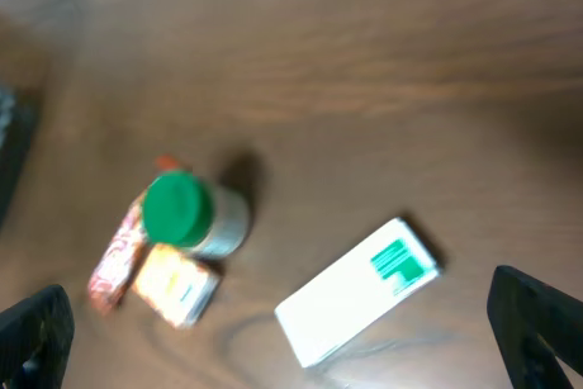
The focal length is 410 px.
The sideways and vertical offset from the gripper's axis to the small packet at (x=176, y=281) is 90mm left and 196mm down.
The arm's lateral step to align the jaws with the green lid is 76mm left.
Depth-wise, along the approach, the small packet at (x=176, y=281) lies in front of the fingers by 233mm.
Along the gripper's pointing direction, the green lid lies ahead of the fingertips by 220mm.
